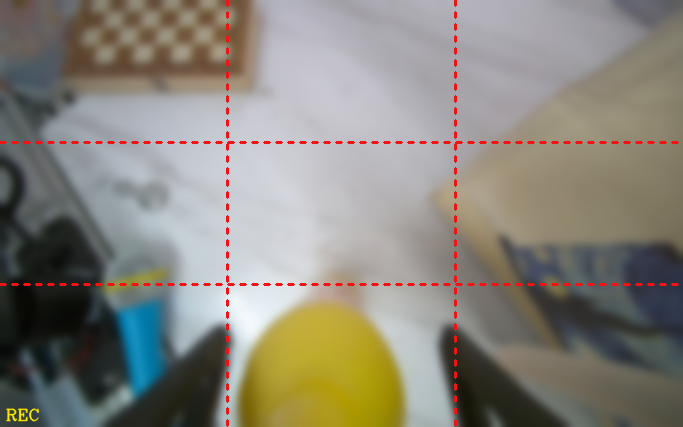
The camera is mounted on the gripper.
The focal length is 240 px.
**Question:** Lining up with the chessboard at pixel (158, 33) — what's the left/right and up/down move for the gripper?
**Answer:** Left: 233 millimeters and up: 136 millimeters.

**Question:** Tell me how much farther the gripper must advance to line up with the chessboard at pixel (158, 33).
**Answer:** 311 millimeters.

